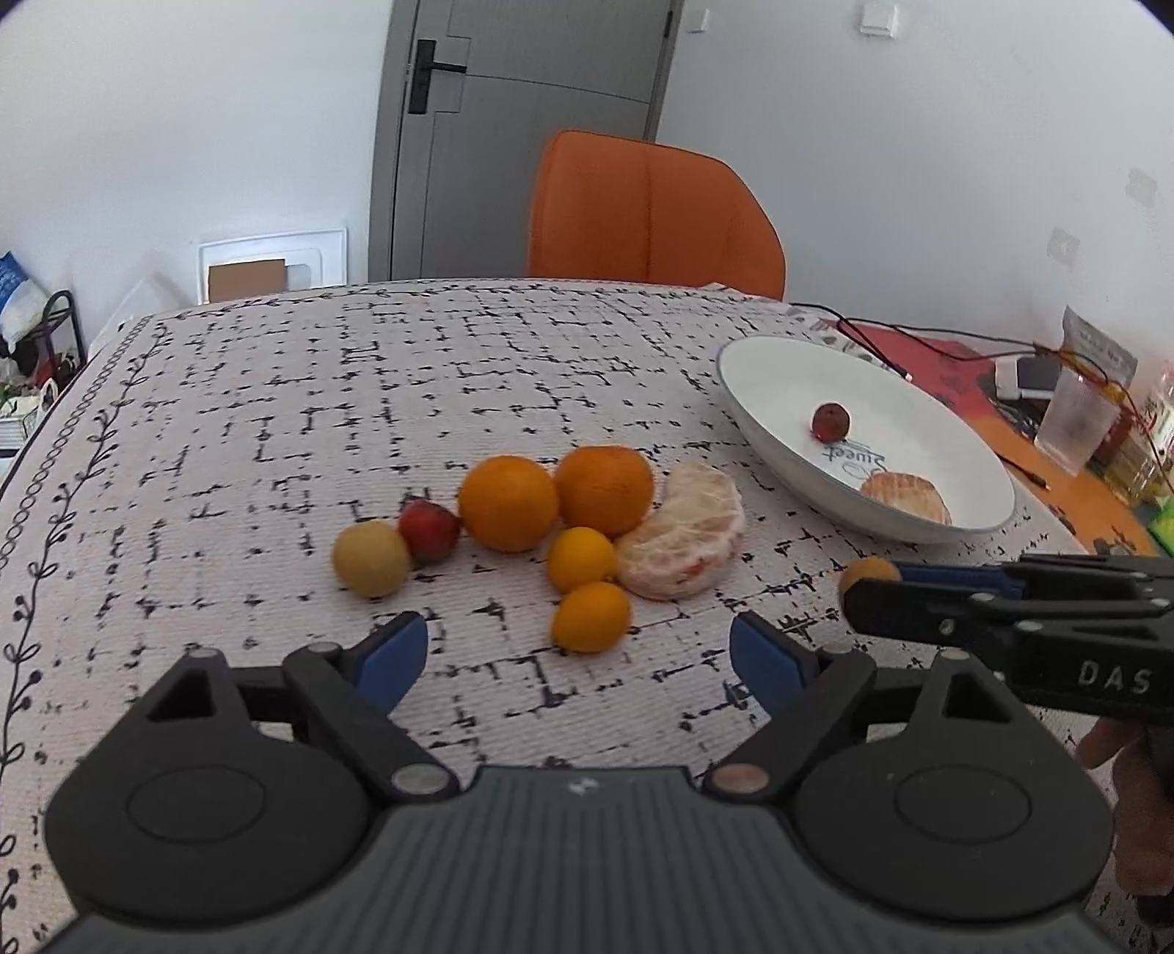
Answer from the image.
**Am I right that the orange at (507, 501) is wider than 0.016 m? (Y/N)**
Y.

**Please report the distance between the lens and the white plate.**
~0.343 m.

